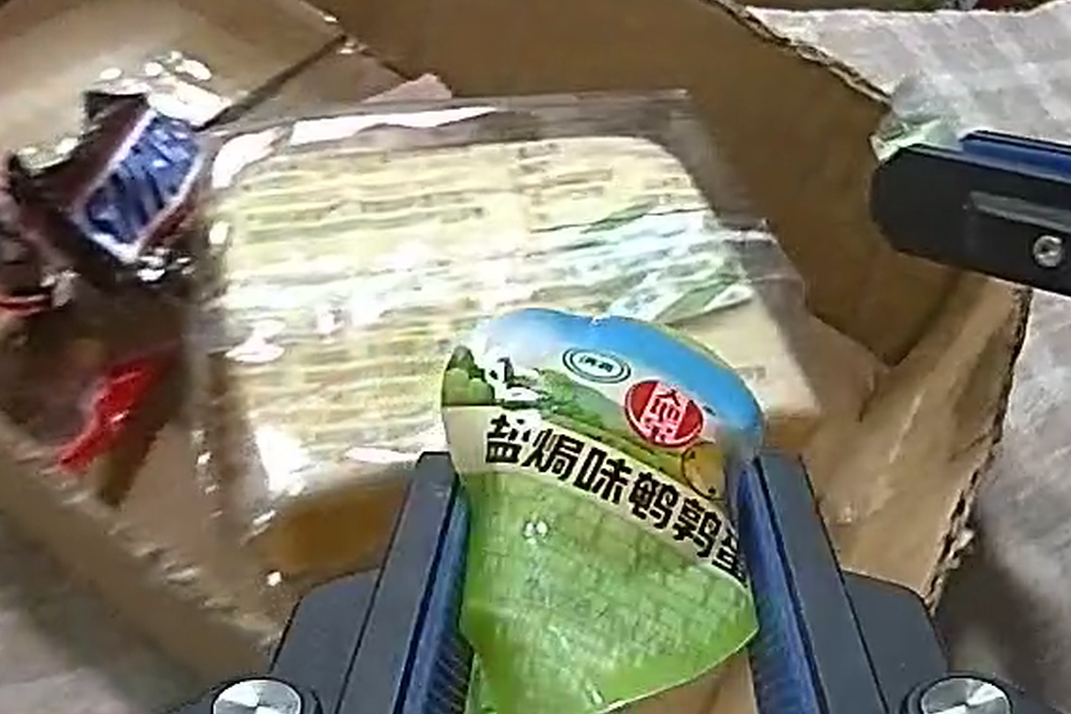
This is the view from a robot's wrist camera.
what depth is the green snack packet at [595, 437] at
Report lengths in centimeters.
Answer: 11.1
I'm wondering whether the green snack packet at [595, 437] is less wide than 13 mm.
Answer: no
